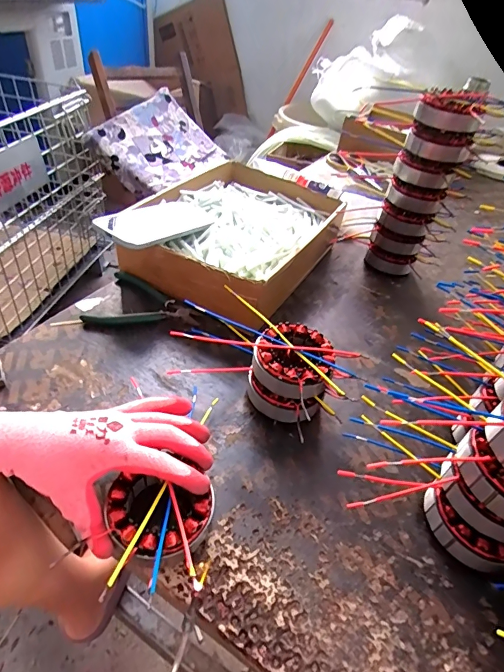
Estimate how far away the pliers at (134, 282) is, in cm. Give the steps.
Edge pixels: (79, 316), (190, 311)
True size across the view: about 15.4 cm
Size in pixels = sqrt((190 - 79)^2 + (316 - 311)^2) = 111 px
Focal length: about 400 px
Distance from the camera = focal length * true size / size in pixels = 400 * 15.4 / 111 = 55.5 cm
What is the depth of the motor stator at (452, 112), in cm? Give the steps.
Edge pixels: (415, 108), (481, 114)
True size across the view: about 9.2 cm
Size in pixels = sqrt((481 - 415)^2 + (114 - 108)^2) = 66 px
Distance from the camera = focal length * true size / size in pixels = 400 * 9.2 / 66 = 55.8 cm
